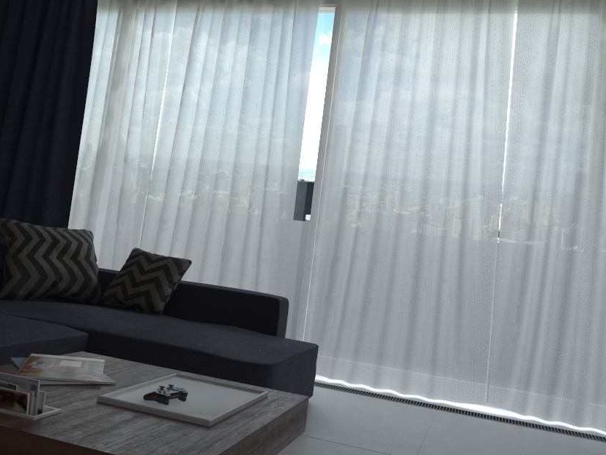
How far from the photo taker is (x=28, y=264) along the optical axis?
11.6 feet

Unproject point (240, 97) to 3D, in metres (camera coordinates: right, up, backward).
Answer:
(-0.44, 0.92, -4.49)

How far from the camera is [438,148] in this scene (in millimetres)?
4007

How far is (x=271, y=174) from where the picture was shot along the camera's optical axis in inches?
170

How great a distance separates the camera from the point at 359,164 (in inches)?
163

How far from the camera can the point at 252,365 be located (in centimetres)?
271

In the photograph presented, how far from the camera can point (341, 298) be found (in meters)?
4.11

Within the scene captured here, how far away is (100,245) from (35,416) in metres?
3.39

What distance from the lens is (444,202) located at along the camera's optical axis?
3.95 meters

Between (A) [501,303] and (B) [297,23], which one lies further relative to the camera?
(B) [297,23]

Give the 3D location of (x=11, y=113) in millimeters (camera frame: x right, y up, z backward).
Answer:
(-2250, 872, -4846)

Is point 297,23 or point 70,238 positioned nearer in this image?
point 70,238

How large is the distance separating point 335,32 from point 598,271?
225cm

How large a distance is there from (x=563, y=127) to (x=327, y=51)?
163cm

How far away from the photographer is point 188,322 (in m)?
3.44

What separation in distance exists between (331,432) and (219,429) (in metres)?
1.53

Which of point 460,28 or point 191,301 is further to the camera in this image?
point 460,28

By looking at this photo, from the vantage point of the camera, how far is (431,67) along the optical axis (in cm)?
401

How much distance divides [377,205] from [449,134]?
24.6 inches

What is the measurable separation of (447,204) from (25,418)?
299cm

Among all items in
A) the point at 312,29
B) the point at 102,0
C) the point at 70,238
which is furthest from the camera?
the point at 102,0

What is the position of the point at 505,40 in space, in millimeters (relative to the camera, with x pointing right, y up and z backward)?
(1252, 1152, -3908)

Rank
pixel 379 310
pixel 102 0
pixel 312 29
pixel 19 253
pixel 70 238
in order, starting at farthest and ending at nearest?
pixel 102 0
pixel 312 29
pixel 379 310
pixel 70 238
pixel 19 253
